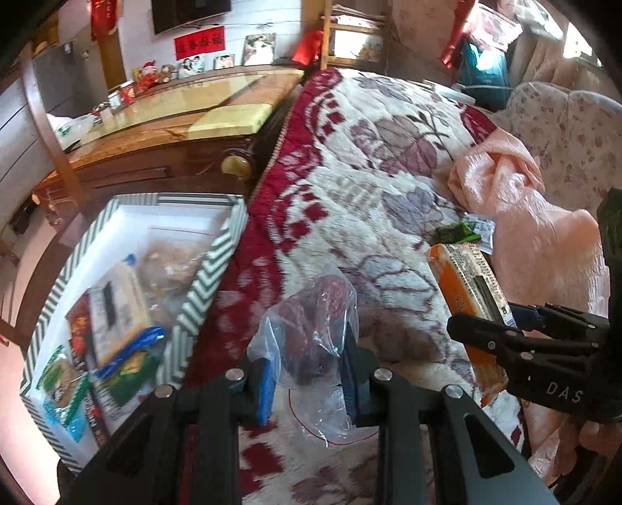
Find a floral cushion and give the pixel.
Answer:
(564, 128)

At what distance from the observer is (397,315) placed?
20.7cm

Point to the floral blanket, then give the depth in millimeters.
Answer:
[369,194], 313 millimeters

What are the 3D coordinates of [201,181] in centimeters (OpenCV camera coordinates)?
(-15.7, -12.7, 31.2)

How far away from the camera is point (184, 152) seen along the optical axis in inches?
19.38

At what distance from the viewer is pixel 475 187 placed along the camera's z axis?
310mm

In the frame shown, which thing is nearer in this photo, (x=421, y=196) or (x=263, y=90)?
(x=421, y=196)

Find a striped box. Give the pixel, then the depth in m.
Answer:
(206, 276), 0.185 m

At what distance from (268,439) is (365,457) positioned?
0.257ft

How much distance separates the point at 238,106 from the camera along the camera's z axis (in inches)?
19.64

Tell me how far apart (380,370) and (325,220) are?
8.67 inches

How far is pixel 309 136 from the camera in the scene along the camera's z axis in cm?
39.3

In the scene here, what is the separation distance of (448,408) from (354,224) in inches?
9.37

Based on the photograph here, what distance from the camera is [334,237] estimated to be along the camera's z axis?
0.859 feet

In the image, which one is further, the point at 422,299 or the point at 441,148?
the point at 441,148

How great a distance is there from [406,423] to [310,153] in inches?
16.30

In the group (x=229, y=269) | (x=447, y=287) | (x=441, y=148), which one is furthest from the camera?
(x=441, y=148)

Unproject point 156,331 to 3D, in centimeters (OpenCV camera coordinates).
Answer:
(-10.3, 4.3, 13.6)

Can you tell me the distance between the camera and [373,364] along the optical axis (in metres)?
0.085

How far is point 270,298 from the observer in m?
0.221
